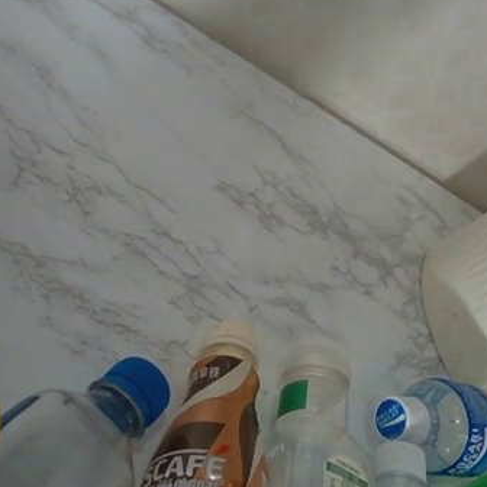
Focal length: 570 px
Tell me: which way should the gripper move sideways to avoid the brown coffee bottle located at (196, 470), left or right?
Right.
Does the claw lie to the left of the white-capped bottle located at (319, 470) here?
Yes.
